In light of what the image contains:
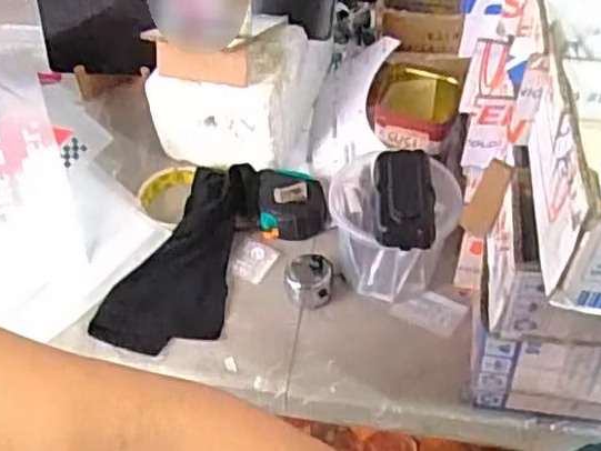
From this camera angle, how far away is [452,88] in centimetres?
83.6

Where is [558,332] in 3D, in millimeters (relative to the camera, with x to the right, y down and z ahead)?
(167, 70, 485)

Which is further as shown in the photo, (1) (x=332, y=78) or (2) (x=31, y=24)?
(2) (x=31, y=24)

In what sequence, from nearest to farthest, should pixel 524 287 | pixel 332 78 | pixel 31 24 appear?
pixel 524 287 → pixel 332 78 → pixel 31 24

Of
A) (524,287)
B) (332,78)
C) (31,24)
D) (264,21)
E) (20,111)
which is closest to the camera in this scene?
(524,287)

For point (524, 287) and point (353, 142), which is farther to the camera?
point (353, 142)

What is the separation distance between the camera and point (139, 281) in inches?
29.51

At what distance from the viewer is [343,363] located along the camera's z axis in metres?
0.666

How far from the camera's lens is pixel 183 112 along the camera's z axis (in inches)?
32.20

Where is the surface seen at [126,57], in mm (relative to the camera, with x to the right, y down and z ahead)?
(-267, -257, 1127)

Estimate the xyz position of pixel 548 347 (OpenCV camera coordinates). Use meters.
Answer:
(0.167, 0.082, 0.503)

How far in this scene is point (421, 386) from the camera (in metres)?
0.652

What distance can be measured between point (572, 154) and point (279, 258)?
0.412 metres

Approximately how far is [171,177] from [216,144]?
63 mm

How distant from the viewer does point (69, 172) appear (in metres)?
0.776

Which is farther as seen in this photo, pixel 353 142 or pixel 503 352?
pixel 353 142

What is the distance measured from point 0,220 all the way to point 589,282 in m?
0.556

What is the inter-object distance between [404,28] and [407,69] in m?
0.134

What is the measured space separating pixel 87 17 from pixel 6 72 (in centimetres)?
31.1

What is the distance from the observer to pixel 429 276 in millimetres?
727

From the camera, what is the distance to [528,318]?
1.567 feet

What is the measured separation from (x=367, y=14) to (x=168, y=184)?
0.394m

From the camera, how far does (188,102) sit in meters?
0.807
